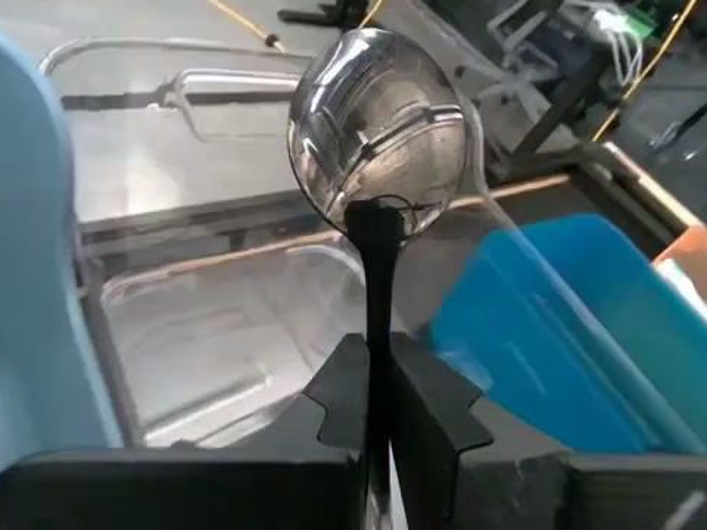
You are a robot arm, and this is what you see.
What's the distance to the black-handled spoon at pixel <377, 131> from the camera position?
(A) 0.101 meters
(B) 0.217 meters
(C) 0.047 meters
A
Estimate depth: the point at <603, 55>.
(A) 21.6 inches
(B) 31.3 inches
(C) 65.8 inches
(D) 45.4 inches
C
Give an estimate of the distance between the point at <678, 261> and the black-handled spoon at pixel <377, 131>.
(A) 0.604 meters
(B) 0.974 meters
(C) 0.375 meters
C
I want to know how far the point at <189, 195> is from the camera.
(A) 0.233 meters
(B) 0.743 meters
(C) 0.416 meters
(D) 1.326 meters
A
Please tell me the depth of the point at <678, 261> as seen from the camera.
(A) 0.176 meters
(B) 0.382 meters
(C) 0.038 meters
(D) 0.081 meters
B
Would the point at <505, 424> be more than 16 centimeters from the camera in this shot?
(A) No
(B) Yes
A
